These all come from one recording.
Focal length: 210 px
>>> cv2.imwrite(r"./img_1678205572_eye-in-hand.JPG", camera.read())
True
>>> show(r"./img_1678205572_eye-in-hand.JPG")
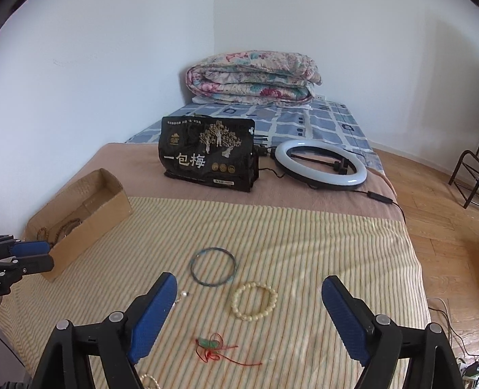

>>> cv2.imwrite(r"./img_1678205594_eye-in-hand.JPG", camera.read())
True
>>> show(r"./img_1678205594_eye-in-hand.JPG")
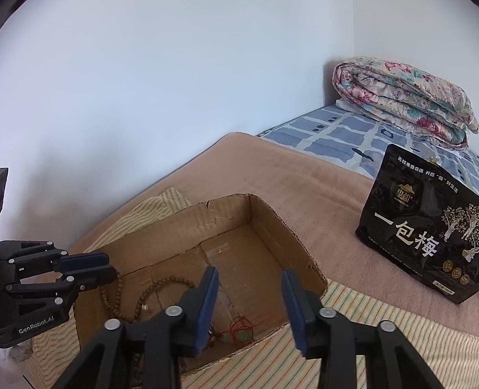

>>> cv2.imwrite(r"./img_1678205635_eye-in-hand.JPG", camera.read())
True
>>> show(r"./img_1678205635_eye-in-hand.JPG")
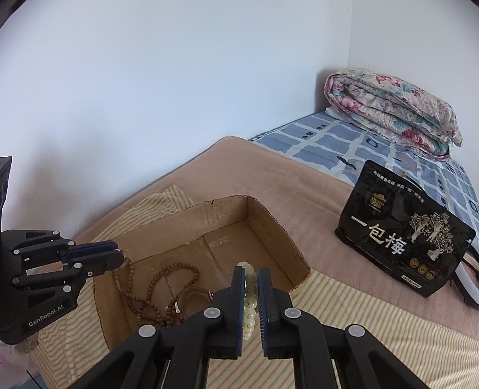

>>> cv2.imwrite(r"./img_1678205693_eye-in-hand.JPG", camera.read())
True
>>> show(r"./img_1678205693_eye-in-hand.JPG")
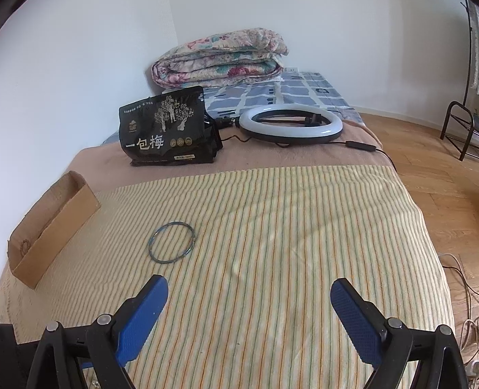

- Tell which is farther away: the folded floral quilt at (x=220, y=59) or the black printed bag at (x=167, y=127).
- The folded floral quilt is more distant.
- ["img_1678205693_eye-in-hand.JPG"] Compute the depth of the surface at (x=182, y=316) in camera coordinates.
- I'd say 19.1 cm.
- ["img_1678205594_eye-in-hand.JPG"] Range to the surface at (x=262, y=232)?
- The camera is 27.7 cm from the surface at (x=262, y=232).
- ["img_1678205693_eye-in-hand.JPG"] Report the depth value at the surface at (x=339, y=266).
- About 20.5 cm from the camera.
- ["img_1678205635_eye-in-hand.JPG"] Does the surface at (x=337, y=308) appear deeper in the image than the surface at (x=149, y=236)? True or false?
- false
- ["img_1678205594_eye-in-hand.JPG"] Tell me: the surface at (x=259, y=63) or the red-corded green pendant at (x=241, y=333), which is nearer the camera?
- The red-corded green pendant at (x=241, y=333) is nearer the lens.
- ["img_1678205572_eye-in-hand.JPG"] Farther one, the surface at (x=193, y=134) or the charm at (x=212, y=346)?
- I think the surface at (x=193, y=134).
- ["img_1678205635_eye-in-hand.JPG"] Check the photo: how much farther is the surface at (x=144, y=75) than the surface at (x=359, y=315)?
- Approximately 11.6 cm.
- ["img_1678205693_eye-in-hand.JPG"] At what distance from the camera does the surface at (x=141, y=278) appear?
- Depth: 23.2 cm.
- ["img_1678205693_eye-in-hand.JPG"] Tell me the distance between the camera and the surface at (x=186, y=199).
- Roughly 32.9 cm from the viewpoint.
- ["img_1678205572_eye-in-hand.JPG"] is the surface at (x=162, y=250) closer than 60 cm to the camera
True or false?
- true
